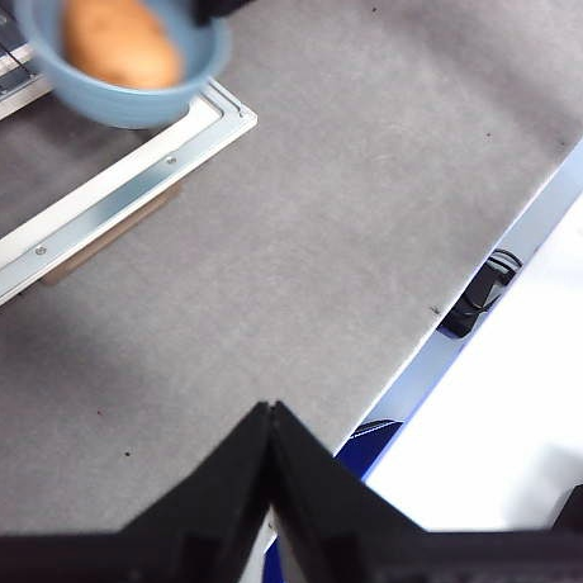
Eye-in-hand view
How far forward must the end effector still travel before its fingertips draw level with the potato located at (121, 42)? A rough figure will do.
Close to 11 inches.

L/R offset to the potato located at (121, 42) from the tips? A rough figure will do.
4 inches to the left to line up with the potato located at (121, 42).

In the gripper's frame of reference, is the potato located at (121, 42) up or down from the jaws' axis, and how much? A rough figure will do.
In the gripper frame, the vertical correction needed to align with the potato located at (121, 42) is 4 inches up.

